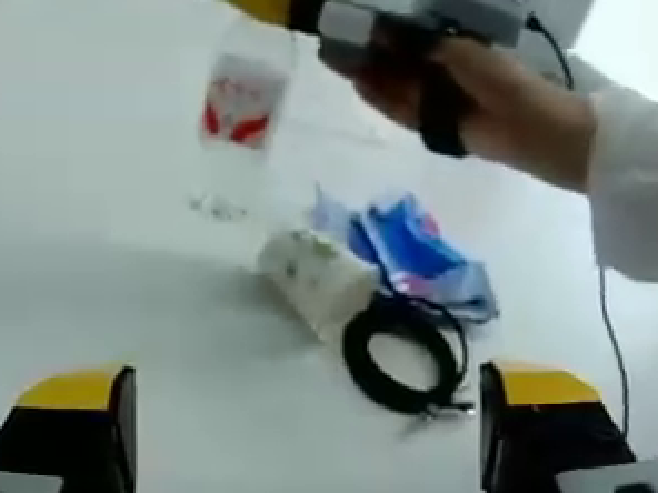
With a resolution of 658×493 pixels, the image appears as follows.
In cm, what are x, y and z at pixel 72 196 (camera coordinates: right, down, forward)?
(-22.9, -3.9, 37.8)

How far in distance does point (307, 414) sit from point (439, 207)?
38.2cm

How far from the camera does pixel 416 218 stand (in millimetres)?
522

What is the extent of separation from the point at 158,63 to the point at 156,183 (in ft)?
0.985

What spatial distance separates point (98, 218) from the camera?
37.6 cm

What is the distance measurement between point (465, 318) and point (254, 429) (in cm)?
24.0

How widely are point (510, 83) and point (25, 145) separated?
43.8cm

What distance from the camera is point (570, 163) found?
0.277 m

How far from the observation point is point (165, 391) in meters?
0.292

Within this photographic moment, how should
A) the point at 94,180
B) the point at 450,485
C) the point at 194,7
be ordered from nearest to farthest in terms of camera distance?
the point at 450,485 → the point at 94,180 → the point at 194,7

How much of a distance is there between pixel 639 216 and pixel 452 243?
32.2 cm

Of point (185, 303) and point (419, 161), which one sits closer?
point (185, 303)

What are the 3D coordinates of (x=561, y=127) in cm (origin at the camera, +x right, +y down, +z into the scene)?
(14.9, -7.0, 26.8)

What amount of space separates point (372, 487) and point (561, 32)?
3.136 meters

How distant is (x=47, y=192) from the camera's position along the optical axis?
369 millimetres

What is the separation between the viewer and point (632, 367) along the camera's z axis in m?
0.515

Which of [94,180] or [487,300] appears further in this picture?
[487,300]

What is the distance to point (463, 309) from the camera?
1.485 feet

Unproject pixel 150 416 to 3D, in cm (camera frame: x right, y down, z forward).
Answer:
(-11.0, 11.2, 27.3)

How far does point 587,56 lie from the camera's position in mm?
2461

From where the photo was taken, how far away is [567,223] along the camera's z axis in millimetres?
773

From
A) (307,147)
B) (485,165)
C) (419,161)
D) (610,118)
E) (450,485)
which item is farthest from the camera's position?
(485,165)
